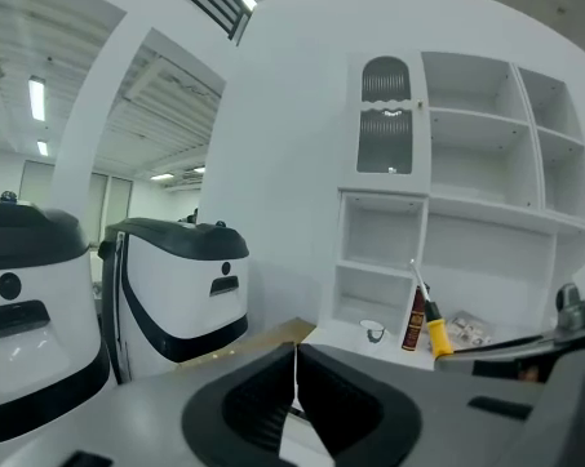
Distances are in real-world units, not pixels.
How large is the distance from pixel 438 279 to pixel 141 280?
45.64 inches

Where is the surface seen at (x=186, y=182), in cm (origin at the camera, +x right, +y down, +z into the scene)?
(-284.8, -140.5, 485.8)

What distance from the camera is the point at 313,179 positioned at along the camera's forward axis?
101.4 centimetres

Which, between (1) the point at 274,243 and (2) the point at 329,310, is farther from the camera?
(1) the point at 274,243

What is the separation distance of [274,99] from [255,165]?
0.493 m

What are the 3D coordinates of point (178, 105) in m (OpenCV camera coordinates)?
(-1.524, -1.755, 2.184)

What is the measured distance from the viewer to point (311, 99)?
1056 mm

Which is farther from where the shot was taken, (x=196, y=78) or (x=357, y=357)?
(x=196, y=78)

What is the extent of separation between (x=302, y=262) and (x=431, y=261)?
0.612m

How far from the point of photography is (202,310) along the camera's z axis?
25.75 inches

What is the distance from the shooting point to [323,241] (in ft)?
3.148

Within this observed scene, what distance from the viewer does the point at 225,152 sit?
4.575 feet

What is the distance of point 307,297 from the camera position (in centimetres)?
97.1

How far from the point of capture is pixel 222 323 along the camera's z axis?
75.2 centimetres

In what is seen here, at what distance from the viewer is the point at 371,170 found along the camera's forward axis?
0.623m

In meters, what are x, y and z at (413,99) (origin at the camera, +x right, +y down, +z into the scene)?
(0.430, -0.487, 0.562)

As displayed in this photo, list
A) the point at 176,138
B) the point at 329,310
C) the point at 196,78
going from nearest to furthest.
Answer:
the point at 329,310 < the point at 196,78 < the point at 176,138

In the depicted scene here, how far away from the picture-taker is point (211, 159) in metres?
1.476

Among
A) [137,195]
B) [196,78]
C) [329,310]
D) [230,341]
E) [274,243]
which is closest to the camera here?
[329,310]

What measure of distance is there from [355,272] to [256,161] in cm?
90.9

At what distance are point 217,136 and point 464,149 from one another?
1.642 m

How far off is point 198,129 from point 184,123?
0.268m

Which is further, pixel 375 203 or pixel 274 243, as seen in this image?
pixel 274 243
